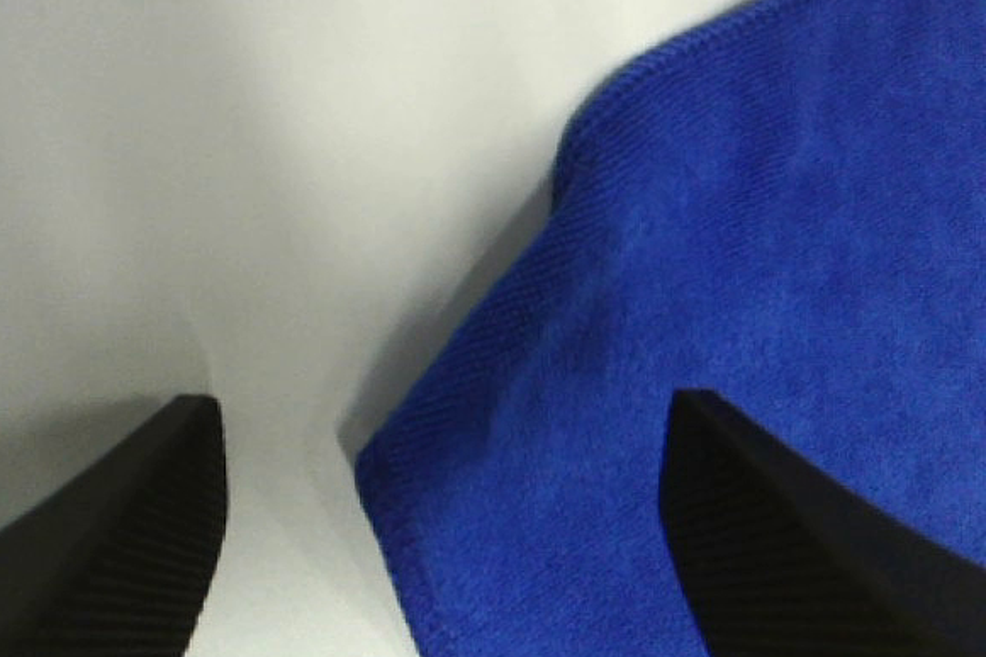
Compared with the fingertips, the cloth near (715,321) sits off to the side by 53 mm right.
The cloth near (715,321) lies ahead of the gripper tips, along the gripper axis, by 42 mm.
